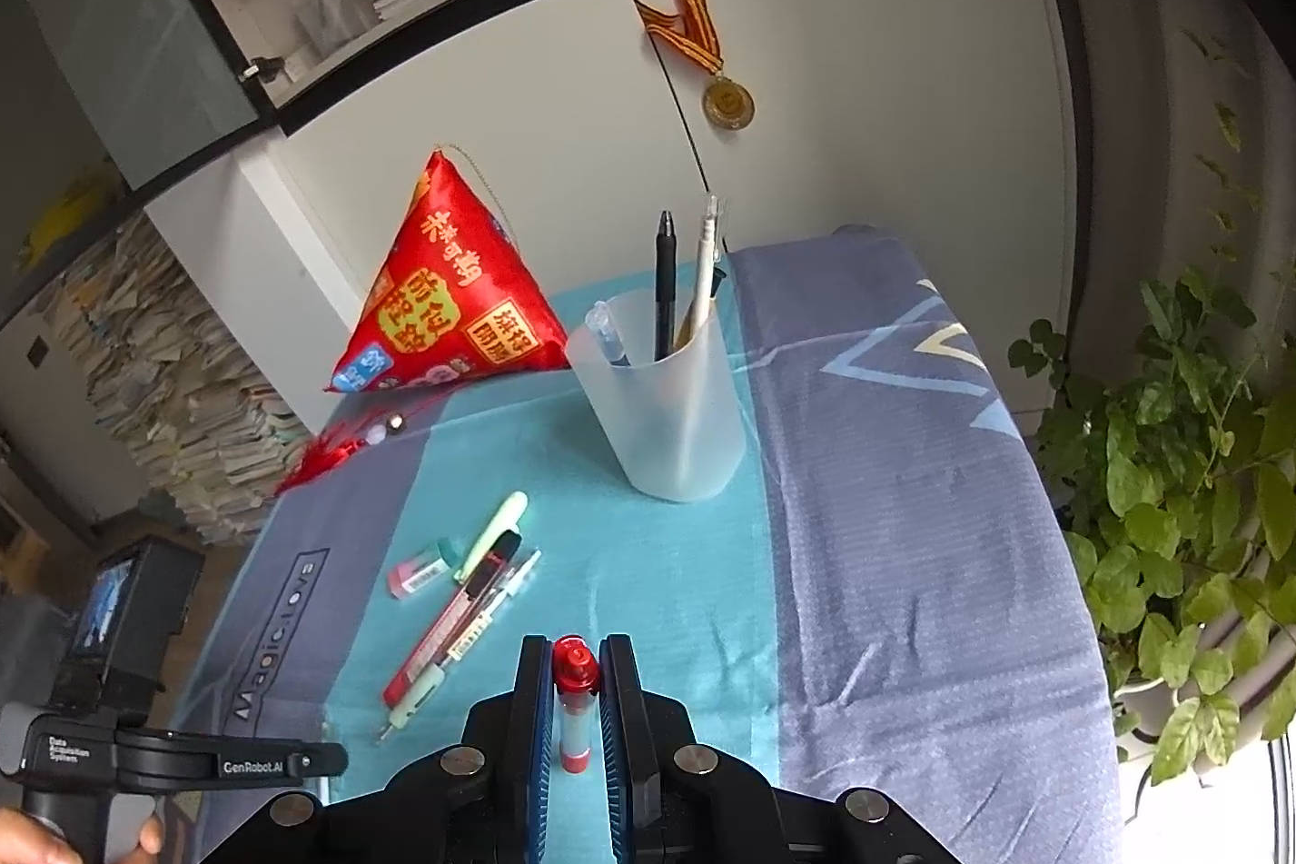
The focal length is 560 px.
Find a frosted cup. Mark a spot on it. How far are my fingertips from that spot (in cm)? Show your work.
Where the fingertips would meet: pixel (578, 660), depth ≈ 12.9 cm
Frosted cup: pixel (671, 424), depth ≈ 26.1 cm
Ahead = object depth - fingertip depth = 26.1 - 12.9 = 13.2 cm
Right of the fingertips ≈ 4.5 cm
Down from the fingertips ≈ -7.5 cm
Total distance = √(ahead² + right² + down²) = √(13.2² + 4.5² + (-7.5)²) = 15.8 cm
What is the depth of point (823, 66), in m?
0.440
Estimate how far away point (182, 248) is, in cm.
66.6
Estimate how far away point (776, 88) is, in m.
0.477
